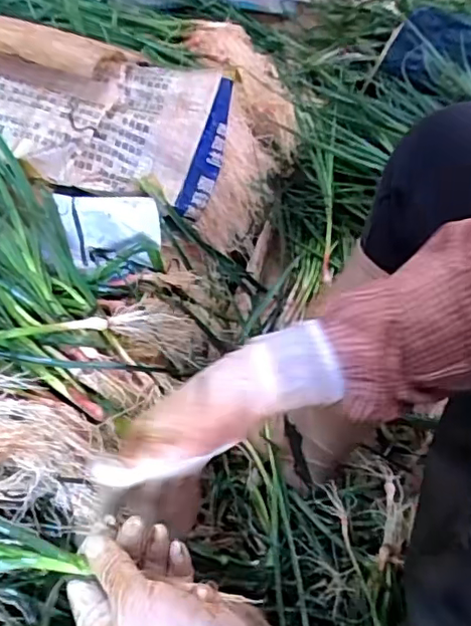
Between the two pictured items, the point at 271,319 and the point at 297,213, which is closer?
the point at 271,319

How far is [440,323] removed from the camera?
391mm

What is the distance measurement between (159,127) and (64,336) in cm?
32.5

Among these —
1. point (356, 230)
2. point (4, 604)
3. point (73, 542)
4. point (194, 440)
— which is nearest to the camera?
point (194, 440)

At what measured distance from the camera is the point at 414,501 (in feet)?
2.069

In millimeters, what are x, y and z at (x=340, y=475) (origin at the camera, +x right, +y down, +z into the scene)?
(127, 196, 695)

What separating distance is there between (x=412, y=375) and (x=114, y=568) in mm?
232

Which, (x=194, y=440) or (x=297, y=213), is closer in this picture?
(x=194, y=440)

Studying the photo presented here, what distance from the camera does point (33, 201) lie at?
64.8 centimetres

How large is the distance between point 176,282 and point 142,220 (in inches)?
3.31

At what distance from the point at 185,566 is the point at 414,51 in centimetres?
107.0

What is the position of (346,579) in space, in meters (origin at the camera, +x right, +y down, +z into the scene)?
(0.110, 0.265, 0.574)

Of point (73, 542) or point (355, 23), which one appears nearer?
point (73, 542)

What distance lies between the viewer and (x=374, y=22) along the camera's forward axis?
118.1cm

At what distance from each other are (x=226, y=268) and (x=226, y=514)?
34.6 cm

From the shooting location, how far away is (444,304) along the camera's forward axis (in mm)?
390

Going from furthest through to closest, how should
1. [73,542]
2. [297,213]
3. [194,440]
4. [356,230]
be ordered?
[297,213]
[356,230]
[73,542]
[194,440]

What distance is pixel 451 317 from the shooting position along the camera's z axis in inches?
15.36

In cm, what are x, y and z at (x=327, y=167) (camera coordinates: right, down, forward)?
(14.1, -22.3, 88.3)

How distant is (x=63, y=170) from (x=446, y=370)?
0.511m

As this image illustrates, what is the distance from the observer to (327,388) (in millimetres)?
406

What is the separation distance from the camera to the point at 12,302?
1.880 feet

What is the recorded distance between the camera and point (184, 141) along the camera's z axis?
74.0 cm
